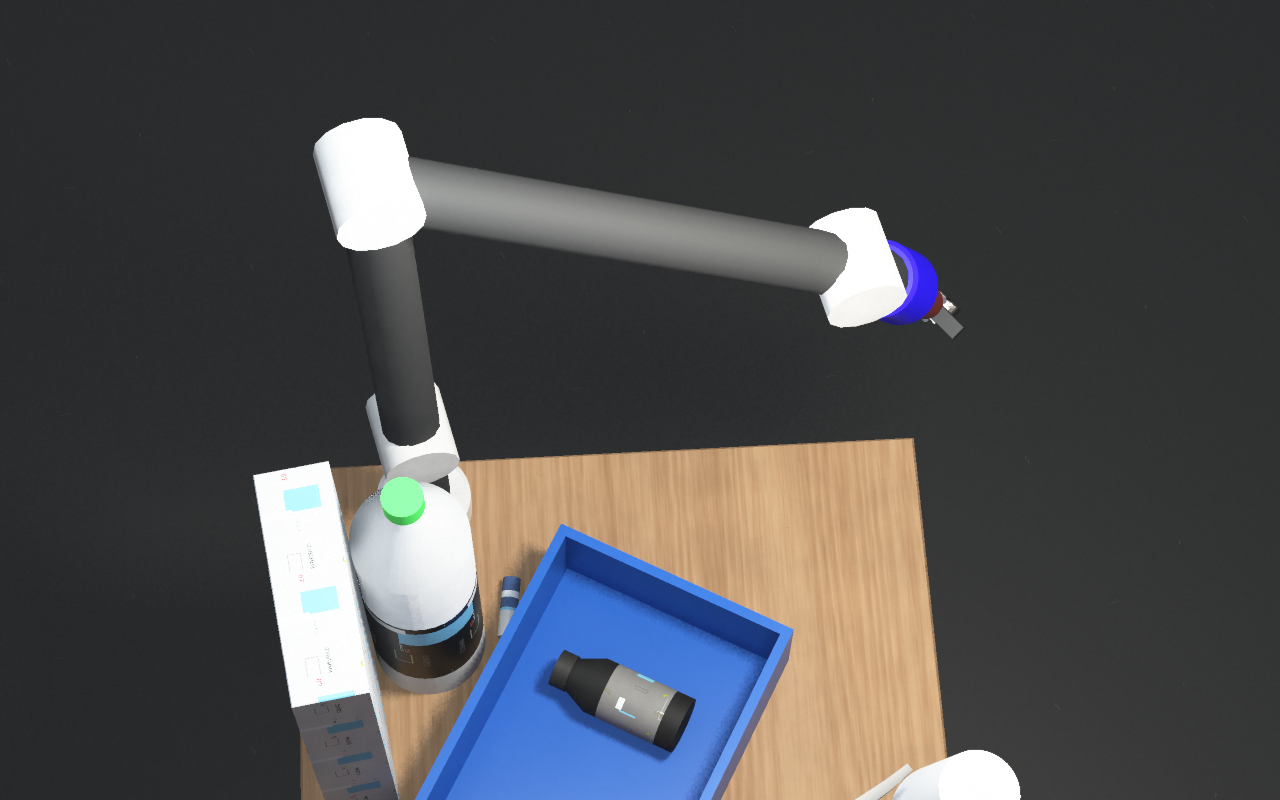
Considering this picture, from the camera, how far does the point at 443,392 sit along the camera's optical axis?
9.894 feet

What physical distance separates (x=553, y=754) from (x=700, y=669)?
13.5 centimetres

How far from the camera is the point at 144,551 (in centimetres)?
294.1

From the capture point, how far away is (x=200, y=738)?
2.860 meters

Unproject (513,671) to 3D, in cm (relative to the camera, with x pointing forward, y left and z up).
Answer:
(222.1, 10.0, -21.5)

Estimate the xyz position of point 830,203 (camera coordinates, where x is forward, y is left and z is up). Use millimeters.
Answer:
(3110, -211, 218)

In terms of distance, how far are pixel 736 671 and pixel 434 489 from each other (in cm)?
33.8

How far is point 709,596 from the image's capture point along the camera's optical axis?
2171 mm

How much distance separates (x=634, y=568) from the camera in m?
2.182

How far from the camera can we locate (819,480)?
229.1cm

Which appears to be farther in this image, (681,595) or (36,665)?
(36,665)

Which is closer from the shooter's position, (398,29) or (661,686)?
(661,686)

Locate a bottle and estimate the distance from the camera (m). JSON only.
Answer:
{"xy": [624, 698], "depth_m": 2.166}

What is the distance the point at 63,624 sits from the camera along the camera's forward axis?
2.908 metres

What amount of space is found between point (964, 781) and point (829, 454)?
1.520 ft

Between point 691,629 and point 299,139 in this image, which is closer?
point 691,629

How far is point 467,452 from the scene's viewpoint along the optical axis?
2.988m

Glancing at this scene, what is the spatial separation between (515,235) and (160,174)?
1402mm
